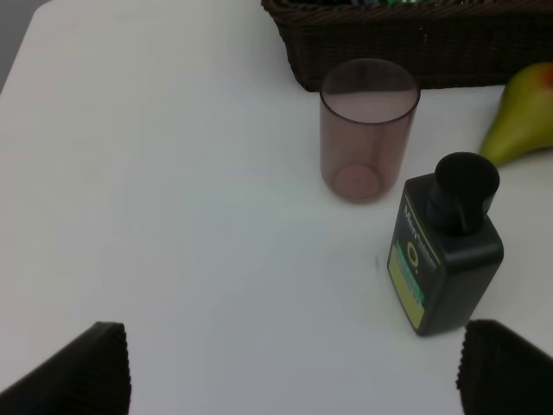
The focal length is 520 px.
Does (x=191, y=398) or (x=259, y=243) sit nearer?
(x=191, y=398)

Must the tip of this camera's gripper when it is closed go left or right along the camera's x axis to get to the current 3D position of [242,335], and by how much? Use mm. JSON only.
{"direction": "left", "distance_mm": 31}

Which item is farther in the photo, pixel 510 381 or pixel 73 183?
pixel 73 183

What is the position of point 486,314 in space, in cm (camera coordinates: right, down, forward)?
(14.1, 7.2, 36.6)

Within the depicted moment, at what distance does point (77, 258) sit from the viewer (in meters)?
0.398

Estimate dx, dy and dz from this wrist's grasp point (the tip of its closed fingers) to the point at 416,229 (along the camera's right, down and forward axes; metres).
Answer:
(0.074, -0.019, 0.178)

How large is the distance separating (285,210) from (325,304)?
0.286 feet

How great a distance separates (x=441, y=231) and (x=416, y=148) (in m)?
0.187

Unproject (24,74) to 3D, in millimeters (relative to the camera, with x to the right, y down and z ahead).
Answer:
(-252, -133, 517)

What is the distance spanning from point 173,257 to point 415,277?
0.591 ft

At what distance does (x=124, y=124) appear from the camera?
0.478 m

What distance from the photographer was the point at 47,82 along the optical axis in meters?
0.510

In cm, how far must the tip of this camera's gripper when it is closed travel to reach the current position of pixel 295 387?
23.2

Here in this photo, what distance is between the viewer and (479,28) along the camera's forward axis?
42.7 centimetres

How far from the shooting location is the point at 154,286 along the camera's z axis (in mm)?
384

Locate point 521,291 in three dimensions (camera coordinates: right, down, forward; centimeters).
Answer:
(17.0, 5.7, 37.6)

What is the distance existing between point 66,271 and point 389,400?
9.68 inches

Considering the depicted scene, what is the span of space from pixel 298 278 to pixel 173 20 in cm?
33.8

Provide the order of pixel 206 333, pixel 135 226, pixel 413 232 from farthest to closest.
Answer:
pixel 135 226 > pixel 206 333 > pixel 413 232

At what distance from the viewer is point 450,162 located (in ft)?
0.888

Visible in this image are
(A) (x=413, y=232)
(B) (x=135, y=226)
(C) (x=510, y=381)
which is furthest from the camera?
(B) (x=135, y=226)

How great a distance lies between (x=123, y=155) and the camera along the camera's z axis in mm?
457

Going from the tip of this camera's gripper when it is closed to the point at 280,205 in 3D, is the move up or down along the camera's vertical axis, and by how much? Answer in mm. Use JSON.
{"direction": "up", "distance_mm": 35}

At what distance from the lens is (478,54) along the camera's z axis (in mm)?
456

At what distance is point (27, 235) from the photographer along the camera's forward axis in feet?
1.345

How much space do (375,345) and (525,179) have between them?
0.196 m
